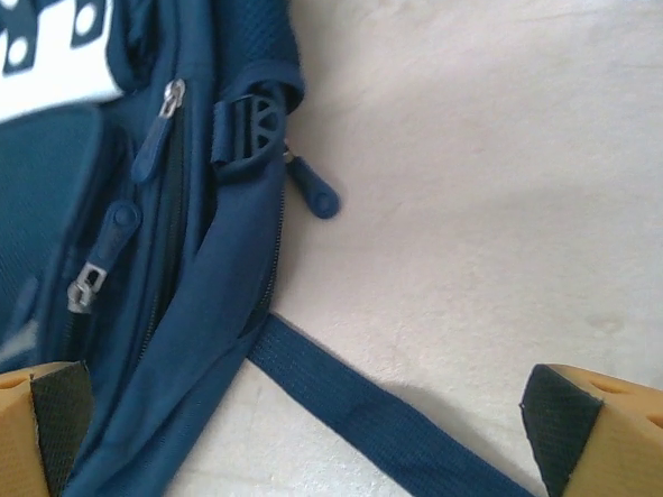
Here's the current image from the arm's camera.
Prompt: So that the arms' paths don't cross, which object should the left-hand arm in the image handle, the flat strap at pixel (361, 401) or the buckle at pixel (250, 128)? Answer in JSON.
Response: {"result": "the buckle"}

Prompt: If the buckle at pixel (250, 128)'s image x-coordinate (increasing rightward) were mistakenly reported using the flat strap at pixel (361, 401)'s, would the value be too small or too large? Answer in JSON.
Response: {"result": "too large"}

